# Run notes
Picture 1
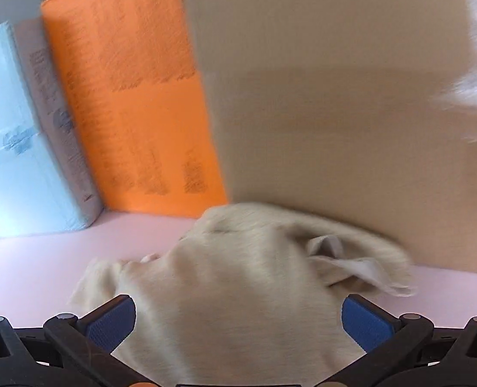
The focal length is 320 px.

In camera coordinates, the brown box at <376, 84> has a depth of 6.7 inches.
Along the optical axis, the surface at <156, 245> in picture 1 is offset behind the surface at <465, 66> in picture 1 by 7.6 inches.
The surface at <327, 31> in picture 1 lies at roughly 6.6 inches from the camera.
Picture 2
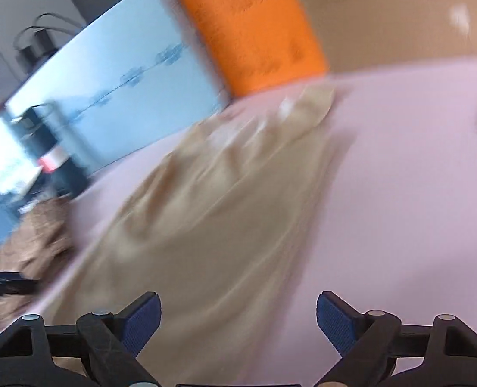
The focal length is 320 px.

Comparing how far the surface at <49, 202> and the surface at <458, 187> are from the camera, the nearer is the surface at <458, 187>.
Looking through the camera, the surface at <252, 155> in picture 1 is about 9.5 inches away.
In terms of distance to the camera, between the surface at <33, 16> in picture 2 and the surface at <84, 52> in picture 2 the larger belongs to the surface at <33, 16> in picture 2.
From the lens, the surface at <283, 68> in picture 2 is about 20.3 inches away.
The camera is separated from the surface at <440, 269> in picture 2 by 7.0 inches.
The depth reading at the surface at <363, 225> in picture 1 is 9.0 inches.
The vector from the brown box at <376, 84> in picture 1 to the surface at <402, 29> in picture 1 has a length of 1.5 inches.
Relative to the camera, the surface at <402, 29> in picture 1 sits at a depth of 5.8 inches.
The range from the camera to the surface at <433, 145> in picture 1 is 6.8 inches.
